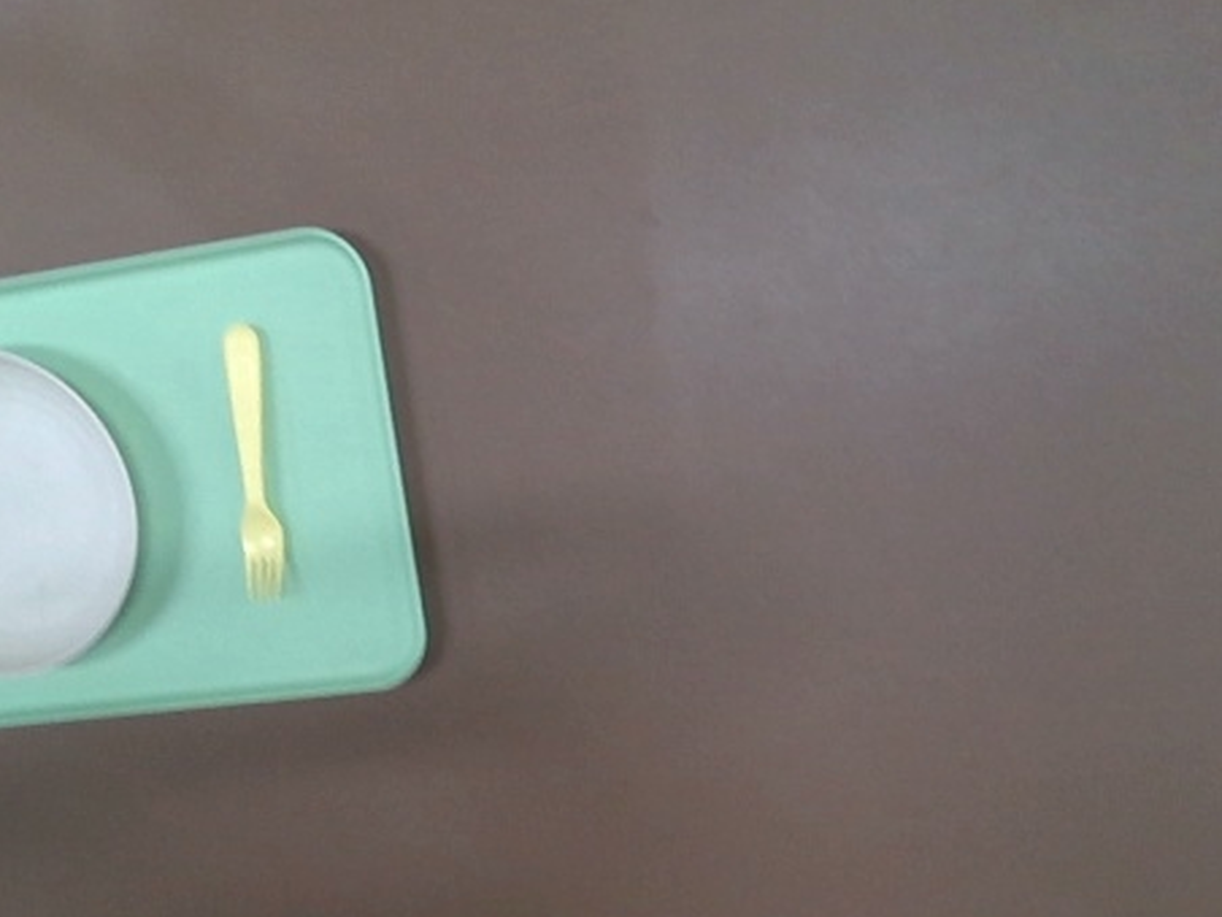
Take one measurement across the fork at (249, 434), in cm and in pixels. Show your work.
Actual size: about 16.0 cm
Edges: (236, 326), (270, 600)
Size in pixels = sqrt((270 - 236)^2 + (600 - 326)^2) = 276 px
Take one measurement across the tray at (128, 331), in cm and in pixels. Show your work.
Actual size: about 27.0 cm
Edges: (62, 268), (136, 711)
Size in pixels = sqrt((136 - 62)^2 + (711 - 268)^2) = 449 px
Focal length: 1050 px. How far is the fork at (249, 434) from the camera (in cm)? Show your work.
Depth = focal length * actual size / size in pixels = 1050 * 16.0 / 276 = 60.9 cm
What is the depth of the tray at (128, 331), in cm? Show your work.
Depth = focal length * actual size / size in pixels = 1050 * 27.0 / 449 = 63.1 cm
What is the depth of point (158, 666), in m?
0.650
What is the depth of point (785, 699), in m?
0.605
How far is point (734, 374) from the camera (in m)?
0.571
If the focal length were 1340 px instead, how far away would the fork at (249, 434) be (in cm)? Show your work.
Depth = focal length * actual size / size in pixels = 1340 * 16.0 / 276 = 77.7 cm
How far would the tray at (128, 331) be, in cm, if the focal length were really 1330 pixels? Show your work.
Depth = focal length * actual size / size in pixels = 1330 * 27.0 / 449 = 80.0 cm
